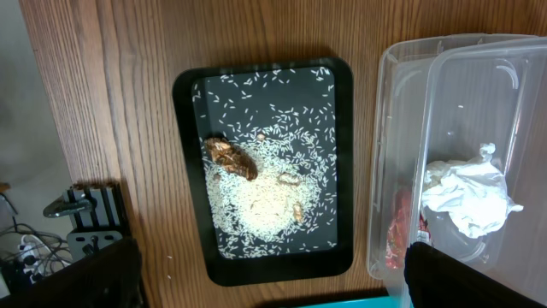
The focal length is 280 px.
Tell me whether the brown scrap at (228, 156) sits left of the fingers.
Yes
If I want the jaws centered on the black tray at (323, 262) vertically in the wrist view, how far up or down do I go in m?
The black tray at (323, 262) is 0.237 m down.
What is the separation between the fingertips and the tissue at (464, 184) in m?
About 0.302 m straight-line.
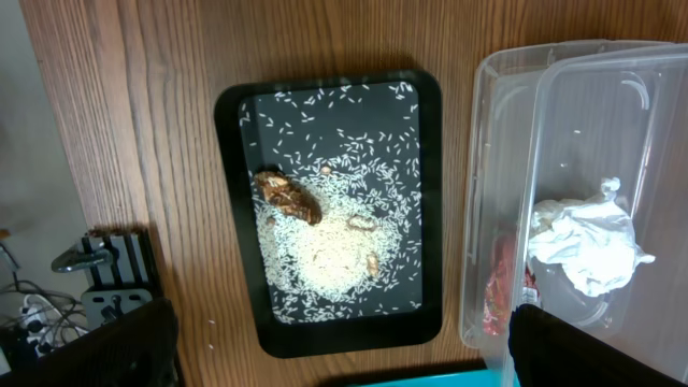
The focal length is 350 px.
Tell me whether the brown scrap at (287, 197) sits left of the fingers.
Yes
If I want the jaws centered on the black tray at (404, 328) vertically in the wrist view, how far up or down do I go in m?
The black tray at (404, 328) is 0.236 m down.
What is the separation between the fingertips and the tissue at (582, 230) in m?
About 0.302 m straight-line.
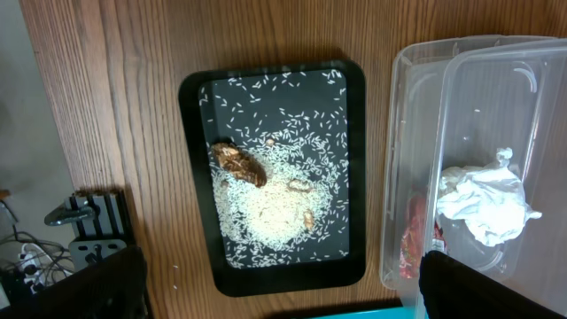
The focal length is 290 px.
Tell me whether the black tray at (339, 270) sits left of the fingers.
No
If I want the jaws centered on the black tray at (339, 270) vertically in the wrist view, how far up or down do I go in m?
The black tray at (339, 270) is 0.238 m down.
